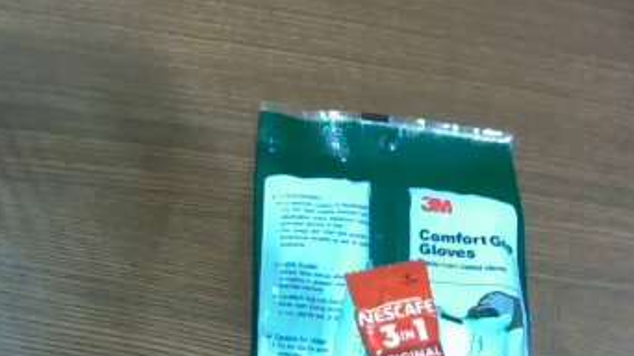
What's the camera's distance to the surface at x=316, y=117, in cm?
roughly 32.9 centimeters
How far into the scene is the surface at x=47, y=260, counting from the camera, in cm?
roughly 26.3 centimeters
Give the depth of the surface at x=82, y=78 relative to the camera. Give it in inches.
roughly 12.1 inches
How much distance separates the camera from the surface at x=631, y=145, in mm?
roughly 371 millimeters
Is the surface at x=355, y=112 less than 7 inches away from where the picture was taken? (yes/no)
no
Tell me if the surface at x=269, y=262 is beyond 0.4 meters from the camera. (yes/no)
no
